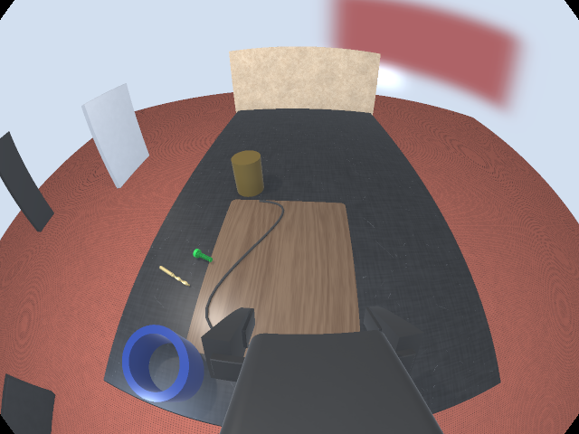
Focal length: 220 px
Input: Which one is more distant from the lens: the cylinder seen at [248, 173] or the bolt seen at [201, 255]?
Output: The cylinder.
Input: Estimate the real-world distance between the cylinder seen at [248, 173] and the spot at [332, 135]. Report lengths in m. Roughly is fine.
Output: 0.39 meters.
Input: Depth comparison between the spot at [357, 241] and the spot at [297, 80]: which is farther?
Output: The spot at [297, 80].
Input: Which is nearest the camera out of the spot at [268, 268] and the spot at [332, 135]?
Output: The spot at [268, 268].
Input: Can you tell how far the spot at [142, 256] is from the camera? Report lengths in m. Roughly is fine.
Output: 1.12 meters.
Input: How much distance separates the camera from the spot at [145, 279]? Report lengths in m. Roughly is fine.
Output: 0.31 meters.
